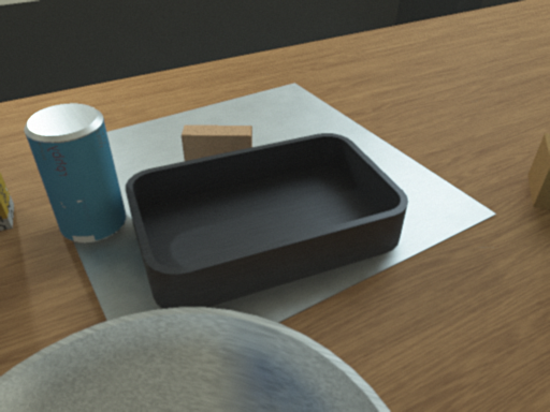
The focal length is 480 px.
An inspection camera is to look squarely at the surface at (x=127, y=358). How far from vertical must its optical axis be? 56°
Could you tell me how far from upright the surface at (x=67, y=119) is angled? 90°
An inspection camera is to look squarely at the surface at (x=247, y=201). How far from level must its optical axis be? 90°
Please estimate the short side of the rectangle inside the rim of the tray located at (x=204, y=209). 14.4 cm
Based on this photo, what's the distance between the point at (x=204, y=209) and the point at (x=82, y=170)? 13.2 cm
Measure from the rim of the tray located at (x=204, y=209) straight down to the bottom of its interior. 4.1 cm
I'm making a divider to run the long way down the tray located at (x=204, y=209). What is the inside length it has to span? 23.6 cm
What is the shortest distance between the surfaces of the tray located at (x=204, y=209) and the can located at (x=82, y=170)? 0.7 cm
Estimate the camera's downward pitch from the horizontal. 38°
